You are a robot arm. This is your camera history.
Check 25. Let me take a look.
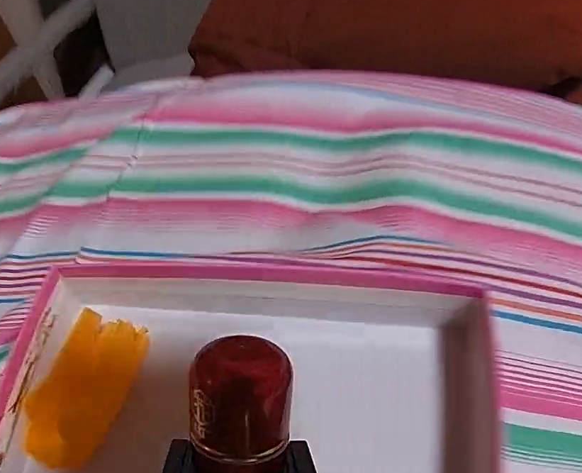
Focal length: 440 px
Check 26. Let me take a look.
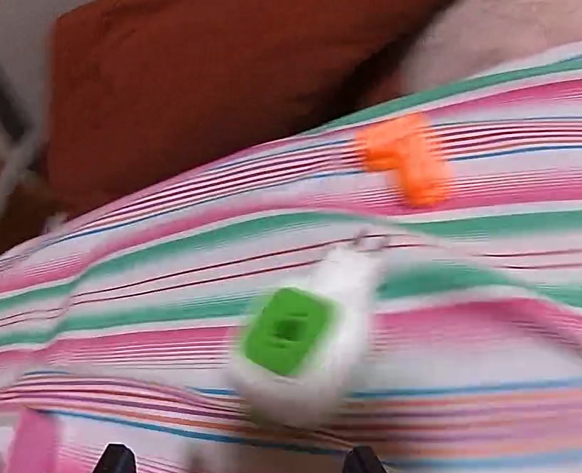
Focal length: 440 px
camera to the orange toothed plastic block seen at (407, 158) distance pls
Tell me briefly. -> Around 22.9 cm.
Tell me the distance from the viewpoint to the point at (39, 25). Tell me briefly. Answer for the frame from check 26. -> About 74.7 cm from the camera.
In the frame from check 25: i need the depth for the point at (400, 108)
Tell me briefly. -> 27.4 cm.
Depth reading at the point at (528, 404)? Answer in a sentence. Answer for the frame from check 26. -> That's 14.2 cm.
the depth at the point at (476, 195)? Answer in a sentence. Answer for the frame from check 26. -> I'd estimate 22.0 cm.
